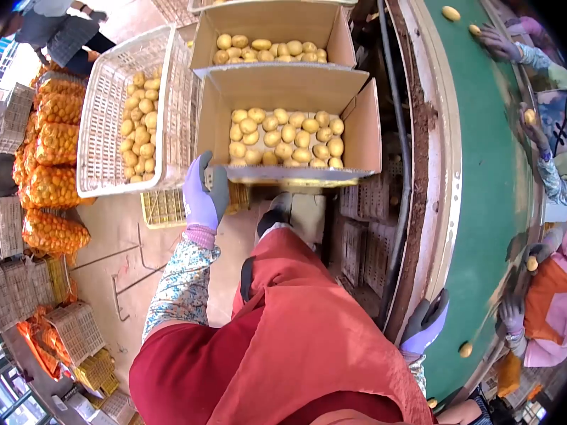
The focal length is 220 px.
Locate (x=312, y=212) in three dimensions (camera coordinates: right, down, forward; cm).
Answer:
(16.7, 0.0, 124.2)

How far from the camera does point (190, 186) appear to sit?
1.091 ft

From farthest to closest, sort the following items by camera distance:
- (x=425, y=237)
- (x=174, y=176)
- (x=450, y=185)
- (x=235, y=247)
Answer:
1. (x=235, y=247)
2. (x=174, y=176)
3. (x=425, y=237)
4. (x=450, y=185)

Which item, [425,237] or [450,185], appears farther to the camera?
[425,237]

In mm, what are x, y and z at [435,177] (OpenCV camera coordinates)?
(331, -79, 385)

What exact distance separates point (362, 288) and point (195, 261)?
0.98 meters

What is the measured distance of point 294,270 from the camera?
43.7cm

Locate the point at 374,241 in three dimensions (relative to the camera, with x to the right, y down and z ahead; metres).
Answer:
(0.441, 0.136, 0.983)

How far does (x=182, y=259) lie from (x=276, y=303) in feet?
0.53

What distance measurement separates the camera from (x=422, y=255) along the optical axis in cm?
42.9

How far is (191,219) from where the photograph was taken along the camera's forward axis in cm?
33.4

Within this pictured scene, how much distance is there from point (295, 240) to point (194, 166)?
44.6 centimetres

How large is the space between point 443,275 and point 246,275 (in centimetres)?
43.8

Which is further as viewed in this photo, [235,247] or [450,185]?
[235,247]

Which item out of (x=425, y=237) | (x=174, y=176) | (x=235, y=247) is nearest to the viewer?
(x=425, y=237)

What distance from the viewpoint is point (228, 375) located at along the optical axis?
14.9 centimetres

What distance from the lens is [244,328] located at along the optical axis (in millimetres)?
219

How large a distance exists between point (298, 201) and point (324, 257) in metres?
0.40

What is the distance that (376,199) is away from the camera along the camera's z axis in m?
0.87

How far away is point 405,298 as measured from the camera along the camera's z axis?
0.45 meters

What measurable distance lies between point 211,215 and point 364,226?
0.94 meters

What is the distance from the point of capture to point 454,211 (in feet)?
1.01
